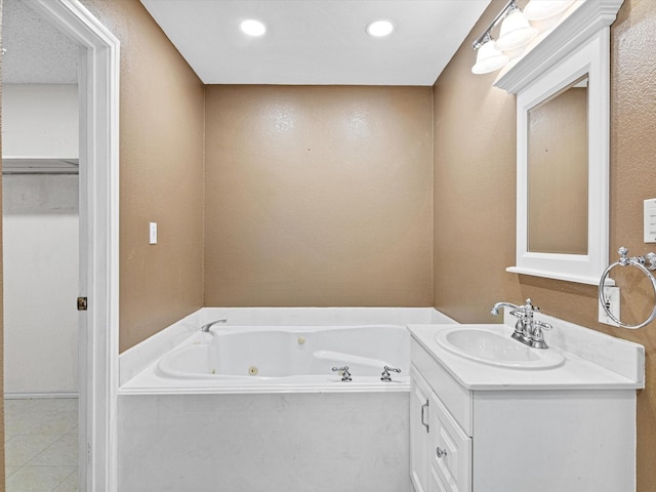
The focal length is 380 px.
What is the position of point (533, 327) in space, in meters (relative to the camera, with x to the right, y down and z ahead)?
(0.78, 0.31, 1.44)

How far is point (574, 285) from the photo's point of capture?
1318mm

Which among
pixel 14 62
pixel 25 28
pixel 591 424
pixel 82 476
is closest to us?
pixel 591 424

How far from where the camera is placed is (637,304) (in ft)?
3.47

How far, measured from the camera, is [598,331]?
1.20m

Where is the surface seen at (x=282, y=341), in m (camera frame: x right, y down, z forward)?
(-0.33, 0.70, 2.76)

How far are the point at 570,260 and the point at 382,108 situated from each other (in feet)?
6.54

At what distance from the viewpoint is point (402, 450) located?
173cm

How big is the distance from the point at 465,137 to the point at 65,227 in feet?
10.1

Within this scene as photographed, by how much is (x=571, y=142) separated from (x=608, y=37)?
13.1 inches

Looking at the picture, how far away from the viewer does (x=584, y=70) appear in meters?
1.25

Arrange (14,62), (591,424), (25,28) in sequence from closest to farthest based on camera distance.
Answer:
(591,424), (25,28), (14,62)

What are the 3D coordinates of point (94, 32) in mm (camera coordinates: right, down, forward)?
(-950, -870, 1537)

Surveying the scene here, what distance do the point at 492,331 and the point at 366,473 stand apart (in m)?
0.86

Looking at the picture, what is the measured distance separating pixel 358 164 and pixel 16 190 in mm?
2732

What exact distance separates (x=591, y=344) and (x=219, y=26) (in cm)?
228

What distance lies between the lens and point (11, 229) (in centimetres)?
302

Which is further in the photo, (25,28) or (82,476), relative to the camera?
(25,28)

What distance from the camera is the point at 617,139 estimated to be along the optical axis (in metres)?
1.13

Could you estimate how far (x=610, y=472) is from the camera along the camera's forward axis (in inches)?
40.4

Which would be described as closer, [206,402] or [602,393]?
[602,393]

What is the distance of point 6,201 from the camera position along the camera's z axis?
3041mm

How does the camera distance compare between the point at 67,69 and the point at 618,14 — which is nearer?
the point at 618,14
